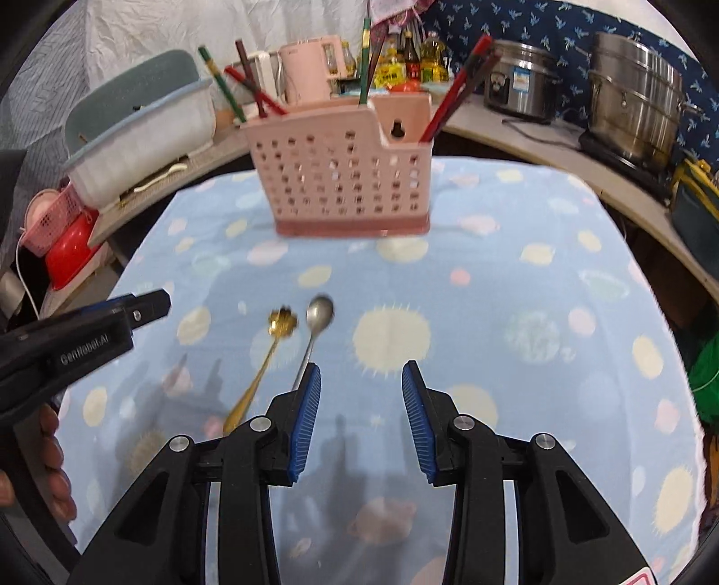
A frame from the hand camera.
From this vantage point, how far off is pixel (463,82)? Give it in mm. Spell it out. one hundred fifty-nine millimetres
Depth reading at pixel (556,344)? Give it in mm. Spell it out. one hundred eighty-nine millimetres
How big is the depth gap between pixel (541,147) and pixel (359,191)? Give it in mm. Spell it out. one hundred seventy-seven millimetres
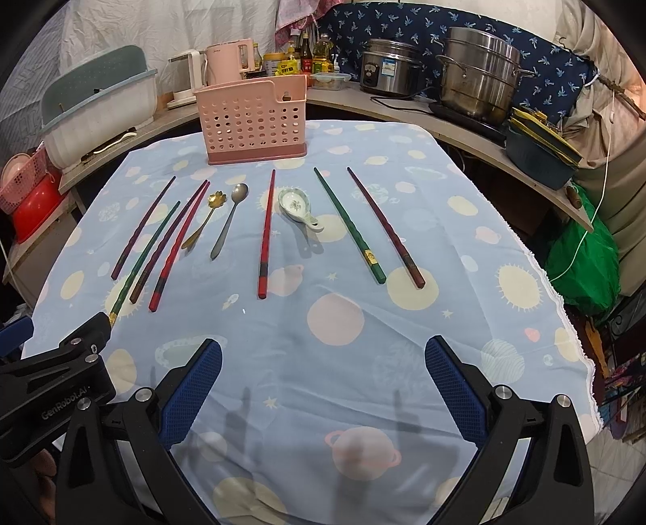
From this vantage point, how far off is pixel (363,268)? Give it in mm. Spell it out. two hundred forty-eight millimetres
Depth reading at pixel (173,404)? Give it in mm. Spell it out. sixty-three millimetres
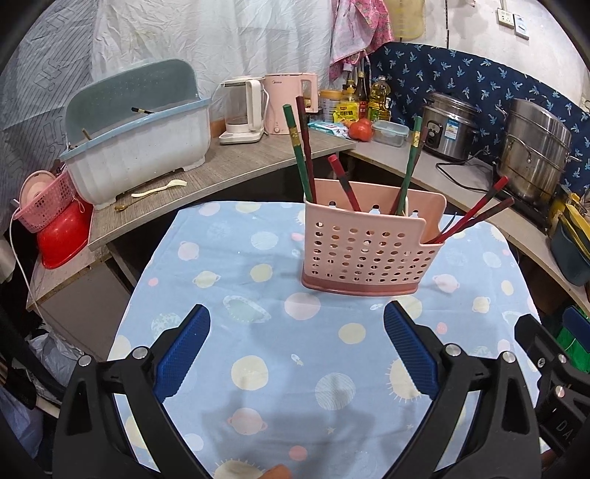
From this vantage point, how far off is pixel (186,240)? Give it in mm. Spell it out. three hundred ninety-seven millimetres
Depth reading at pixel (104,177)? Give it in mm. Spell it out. three hundred sixty-four millimetres
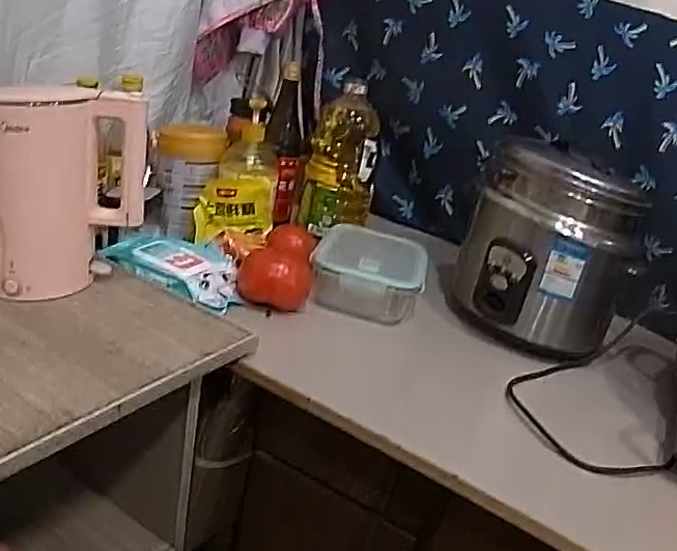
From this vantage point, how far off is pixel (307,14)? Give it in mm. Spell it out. one thousand one hundred forty-one millimetres
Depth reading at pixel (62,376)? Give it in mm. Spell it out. five hundred thirty-seven millimetres
